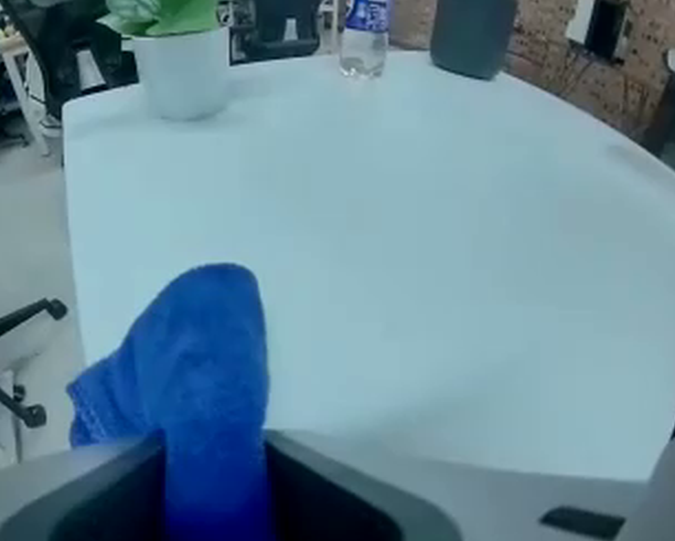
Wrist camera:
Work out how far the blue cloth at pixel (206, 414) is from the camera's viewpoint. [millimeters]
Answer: I'd estimate 84 millimeters.
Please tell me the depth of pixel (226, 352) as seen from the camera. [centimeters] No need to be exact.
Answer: Its depth is about 10 centimeters.
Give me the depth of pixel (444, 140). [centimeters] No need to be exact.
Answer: Close to 34 centimeters.
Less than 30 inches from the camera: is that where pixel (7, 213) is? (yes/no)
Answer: no
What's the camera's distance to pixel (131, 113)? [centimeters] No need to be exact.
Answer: I'd say 29 centimeters.
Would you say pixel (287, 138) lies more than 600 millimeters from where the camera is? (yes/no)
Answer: no
